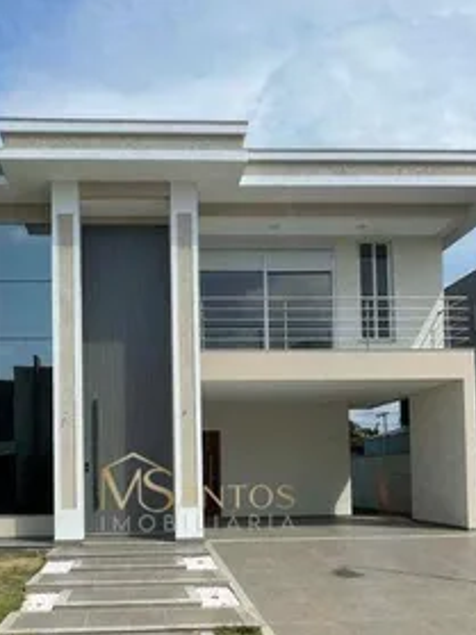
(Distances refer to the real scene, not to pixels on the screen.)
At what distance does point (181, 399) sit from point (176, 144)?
14.2 ft

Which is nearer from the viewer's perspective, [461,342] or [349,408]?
[349,408]

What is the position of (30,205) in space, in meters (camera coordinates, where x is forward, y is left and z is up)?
(15.12, 3.96, 2.08)

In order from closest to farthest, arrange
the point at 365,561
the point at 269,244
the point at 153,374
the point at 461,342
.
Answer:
1. the point at 365,561
2. the point at 153,374
3. the point at 269,244
4. the point at 461,342

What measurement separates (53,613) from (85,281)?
792 cm

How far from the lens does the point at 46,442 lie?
14.0 meters

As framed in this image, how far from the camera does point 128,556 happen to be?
11828 mm

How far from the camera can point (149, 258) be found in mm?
15228

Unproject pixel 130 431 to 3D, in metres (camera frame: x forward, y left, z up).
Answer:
(14.34, 2.00, -2.11)

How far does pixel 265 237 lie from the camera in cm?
1784

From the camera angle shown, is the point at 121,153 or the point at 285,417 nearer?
the point at 121,153

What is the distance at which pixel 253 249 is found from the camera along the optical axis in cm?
1810

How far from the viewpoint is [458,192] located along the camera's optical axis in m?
16.4

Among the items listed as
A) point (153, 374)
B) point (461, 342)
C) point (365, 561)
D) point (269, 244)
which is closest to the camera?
point (365, 561)

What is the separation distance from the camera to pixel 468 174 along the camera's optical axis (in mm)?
16305

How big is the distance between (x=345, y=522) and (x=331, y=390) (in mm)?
3330

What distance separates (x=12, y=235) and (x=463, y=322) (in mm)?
17980

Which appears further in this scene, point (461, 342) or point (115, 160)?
point (461, 342)

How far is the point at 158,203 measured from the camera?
1501 cm

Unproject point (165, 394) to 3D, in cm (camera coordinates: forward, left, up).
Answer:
(1458, 137, -145)

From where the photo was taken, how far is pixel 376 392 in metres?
17.6

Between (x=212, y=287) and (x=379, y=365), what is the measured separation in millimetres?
4259

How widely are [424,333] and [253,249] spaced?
420 cm
